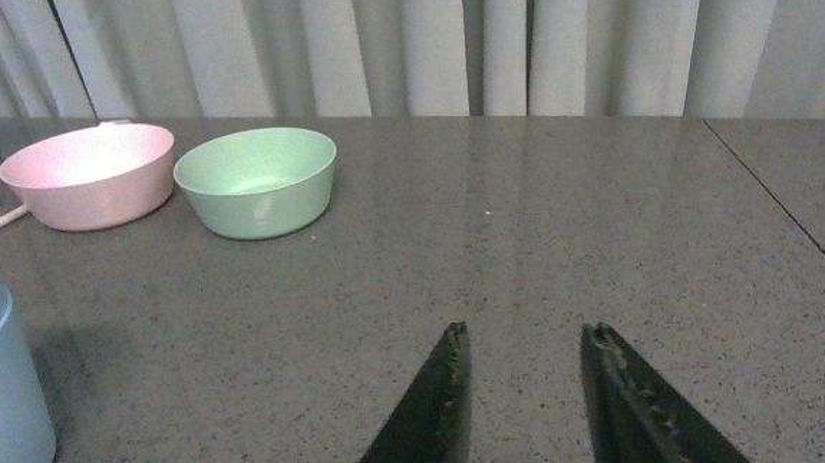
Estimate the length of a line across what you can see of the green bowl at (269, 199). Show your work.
Actual span ≈ 9.8 cm
Edges: (186, 192), (331, 174)
Apparent span = √((331 - 186)² + (192 - 174)²) = 146 px
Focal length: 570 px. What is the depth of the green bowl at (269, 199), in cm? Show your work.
Distance = focal length · actual span / apparent span = 570 · 9.8 / 146 = 38.3 cm
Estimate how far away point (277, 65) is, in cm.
62.7
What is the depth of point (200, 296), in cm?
35.8
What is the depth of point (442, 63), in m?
0.594
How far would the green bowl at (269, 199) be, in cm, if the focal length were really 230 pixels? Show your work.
Distance = focal length · actual span / apparent span = 230 · 9.8 / 146 = 15.4 cm
